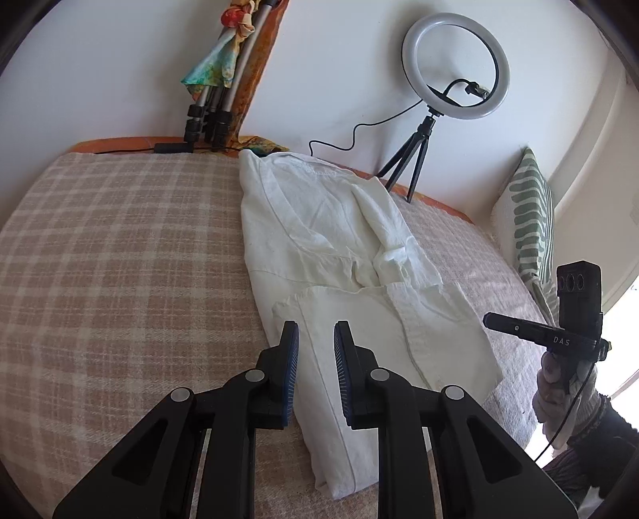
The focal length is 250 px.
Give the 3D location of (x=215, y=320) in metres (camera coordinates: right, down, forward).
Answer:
(-0.074, 0.043, 0.169)

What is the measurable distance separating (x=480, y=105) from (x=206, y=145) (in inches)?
21.43

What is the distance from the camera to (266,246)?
0.725 ft

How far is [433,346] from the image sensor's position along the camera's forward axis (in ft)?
0.689

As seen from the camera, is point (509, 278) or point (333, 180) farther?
point (509, 278)

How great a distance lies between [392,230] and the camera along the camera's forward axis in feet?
1.069

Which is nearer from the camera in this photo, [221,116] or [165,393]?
[165,393]

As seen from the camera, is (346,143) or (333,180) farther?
(346,143)

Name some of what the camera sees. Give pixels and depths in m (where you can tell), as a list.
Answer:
- tripod (424,126): 0.414 m
- green-striped pillow (527,224)
- white shirt (344,256): 0.255 m

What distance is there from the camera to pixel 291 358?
9.0cm

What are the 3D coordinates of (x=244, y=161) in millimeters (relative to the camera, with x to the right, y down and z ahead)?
(-91, -132, 289)

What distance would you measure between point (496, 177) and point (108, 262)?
102.5 cm

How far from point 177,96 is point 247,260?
0.336 metres

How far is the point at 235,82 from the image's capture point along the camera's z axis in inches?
10.72

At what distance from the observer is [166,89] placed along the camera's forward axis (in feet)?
0.893

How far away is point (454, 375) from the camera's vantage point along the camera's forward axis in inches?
7.54

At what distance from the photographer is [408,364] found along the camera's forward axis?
0.632 ft

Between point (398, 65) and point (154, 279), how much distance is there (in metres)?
0.528
